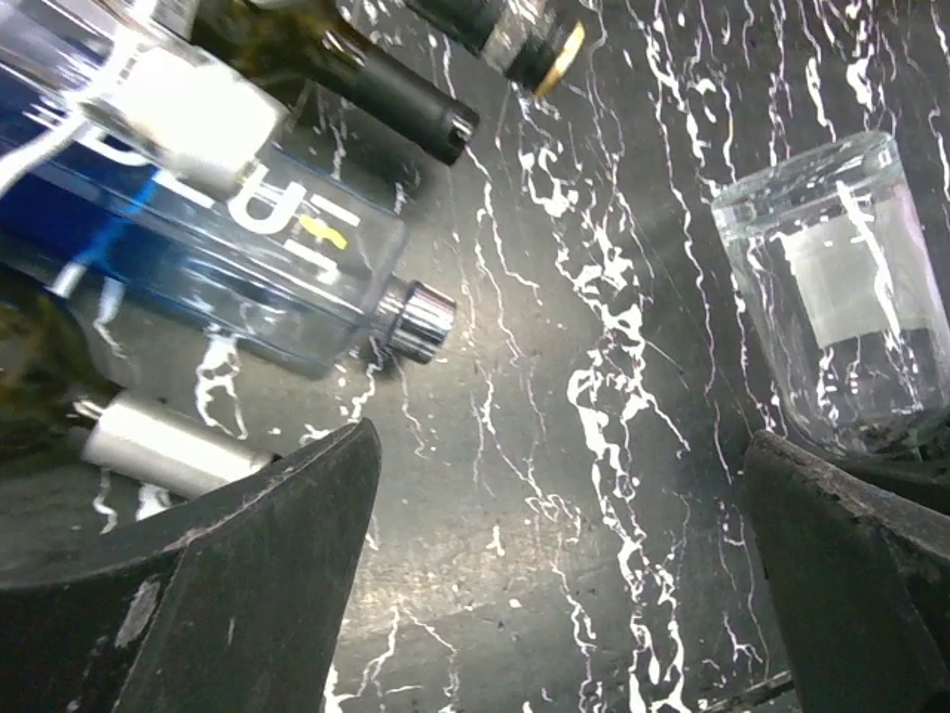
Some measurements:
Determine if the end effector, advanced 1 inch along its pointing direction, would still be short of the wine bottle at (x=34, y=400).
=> Yes
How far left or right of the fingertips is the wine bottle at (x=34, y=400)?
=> 18.0 centimetres to the left, more or less.
